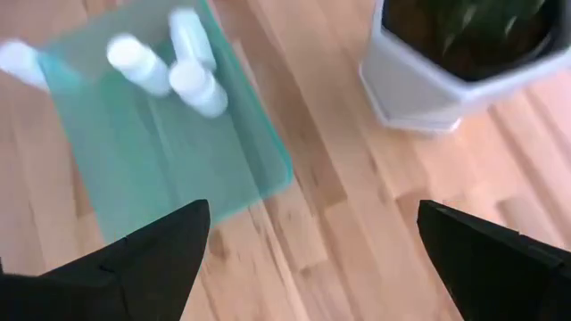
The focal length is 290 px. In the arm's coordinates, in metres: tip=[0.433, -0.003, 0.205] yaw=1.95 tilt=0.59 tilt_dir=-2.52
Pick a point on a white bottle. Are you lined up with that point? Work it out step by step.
White bottle: at (131, 57)
Where the gripper would land: (331, 218)
Gap right in the picture ≈ -0.194 m
Gap up in the picture ≈ 0.157 m
Picture right, in the arm's axes = (cos(yaw), sin(yaw)) = (cos(1.95), sin(1.95)) = (-0.370, 0.929)
Picture up, in the arm's axes = (-sin(yaw), cos(yaw)) = (-0.929, -0.370)
Move = gap right × picture right + gap up × picture up = -0.194 × (-0.370, 0.929) + 0.157 × (-0.929, -0.370) = (-0.074, -0.238) m
Target = tip + move = (0.433, -0.003) + (-0.074, -0.238) = (0.359, -0.241) m
Distance to move = √((-0.074)² + (-0.238)²) = 0.249 m
Lined up (within 0.02 m)? 0.249 ≥ 0.02, so no
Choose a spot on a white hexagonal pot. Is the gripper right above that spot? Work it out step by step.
White hexagonal pot: at (421, 97)
Where the gripper would land: (331, 218)
Gap right in the picture ≈ 0.072 m
Gap up in the picture ≈ 0.088 m
Picture right, in the arm's axes = (cos(yaw), sin(yaw)) = (cos(1.95), sin(1.95)) = (-0.370, 0.929)
Picture up, in the arm's axes = (-sin(yaw), cos(yaw)) = (-0.929, -0.370)
Move = gap right × picture right + gap up × picture up = 0.072 × (-0.370, 0.929) + 0.088 × (-0.929, -0.370) = (-0.108, 0.034) m
Target = tip + move = (0.433, -0.003) + (-0.108, 0.034) = (0.325, 0.031) m
Distance to move = √((-0.108)² + 0.034²) = 0.113 m
Lined up (within 0.02 m)? 0.113 ≥ 0.02, so no
